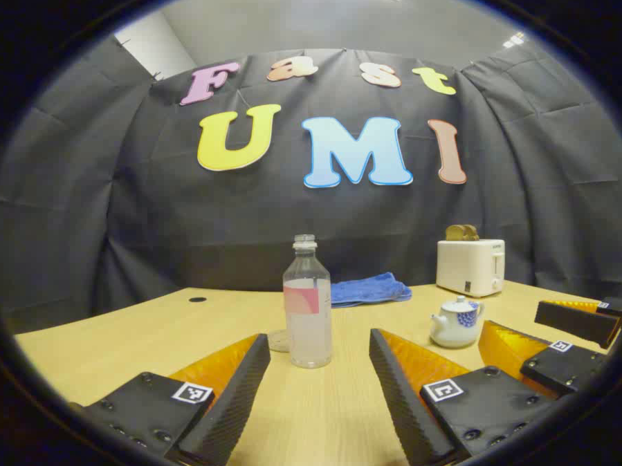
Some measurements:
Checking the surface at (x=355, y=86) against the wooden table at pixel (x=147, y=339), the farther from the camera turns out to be the surface at (x=355, y=86).
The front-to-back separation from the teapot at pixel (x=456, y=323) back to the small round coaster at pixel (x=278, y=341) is 91 mm.
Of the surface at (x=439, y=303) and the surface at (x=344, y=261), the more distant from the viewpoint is the surface at (x=344, y=261).
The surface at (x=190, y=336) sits 350 mm from the camera.
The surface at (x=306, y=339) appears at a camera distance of 258 mm.
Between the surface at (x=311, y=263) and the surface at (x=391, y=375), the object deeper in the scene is the surface at (x=311, y=263).
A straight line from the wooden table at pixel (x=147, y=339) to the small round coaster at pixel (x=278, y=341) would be 272 mm long.
